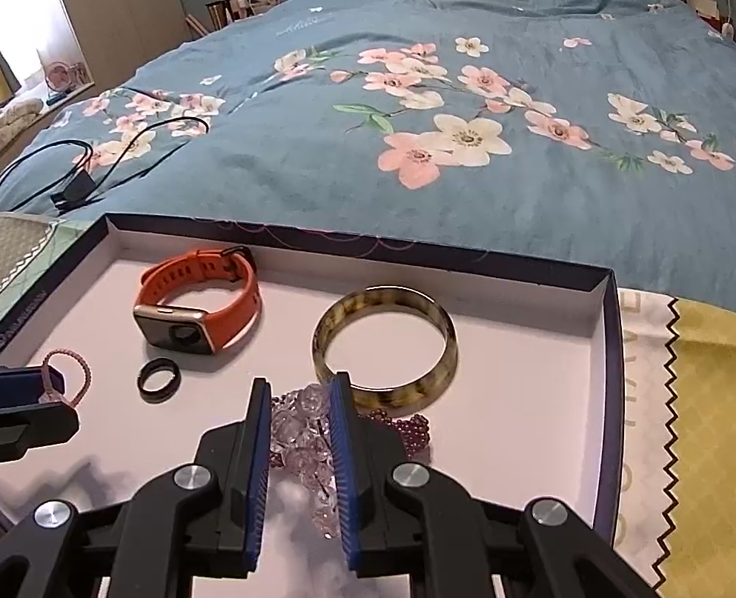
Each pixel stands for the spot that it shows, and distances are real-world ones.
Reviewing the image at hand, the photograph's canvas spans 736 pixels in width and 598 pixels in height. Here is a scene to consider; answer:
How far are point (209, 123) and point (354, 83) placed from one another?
319 millimetres

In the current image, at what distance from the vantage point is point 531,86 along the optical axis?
604mm

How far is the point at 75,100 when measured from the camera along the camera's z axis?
184.3 centimetres

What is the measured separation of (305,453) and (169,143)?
27.30 inches

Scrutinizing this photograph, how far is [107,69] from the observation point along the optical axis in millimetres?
1935

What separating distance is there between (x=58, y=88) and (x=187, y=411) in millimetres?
2589

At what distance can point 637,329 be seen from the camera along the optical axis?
0.18 metres

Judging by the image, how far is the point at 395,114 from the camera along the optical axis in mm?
473

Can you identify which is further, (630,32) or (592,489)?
(630,32)

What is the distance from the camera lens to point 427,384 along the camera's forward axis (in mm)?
177

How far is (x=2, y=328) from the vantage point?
197mm

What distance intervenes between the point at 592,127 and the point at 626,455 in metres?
0.49

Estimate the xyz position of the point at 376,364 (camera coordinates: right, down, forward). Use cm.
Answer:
(0.4, 2.8, 19.4)

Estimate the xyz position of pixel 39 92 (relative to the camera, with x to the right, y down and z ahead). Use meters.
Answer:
(-1.750, -1.136, 1.814)

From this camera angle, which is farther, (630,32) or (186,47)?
(186,47)

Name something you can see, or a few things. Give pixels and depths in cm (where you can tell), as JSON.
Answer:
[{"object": "black cable", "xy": [73, 182]}, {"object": "floral bed", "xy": [443, 123], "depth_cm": 46.8}, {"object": "clear bead bracelet", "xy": [299, 438]}]

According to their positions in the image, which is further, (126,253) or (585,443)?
(126,253)

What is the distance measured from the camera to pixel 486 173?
1.336 ft
